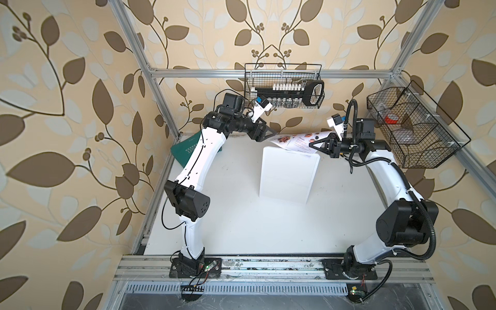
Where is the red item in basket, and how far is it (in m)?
(390, 118), 0.821 m
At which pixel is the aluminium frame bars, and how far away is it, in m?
(395, 73), 0.905 m
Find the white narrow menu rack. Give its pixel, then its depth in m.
(278, 167), 0.781 m
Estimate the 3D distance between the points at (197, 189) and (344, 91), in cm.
93.2
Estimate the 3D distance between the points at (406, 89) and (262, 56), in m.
0.65
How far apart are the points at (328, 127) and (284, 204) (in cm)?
43.9
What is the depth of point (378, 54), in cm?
87.6
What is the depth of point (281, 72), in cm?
90.9
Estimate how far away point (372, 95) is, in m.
0.85
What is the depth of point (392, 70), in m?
0.92
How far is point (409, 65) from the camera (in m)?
0.87
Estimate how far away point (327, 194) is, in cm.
97.6
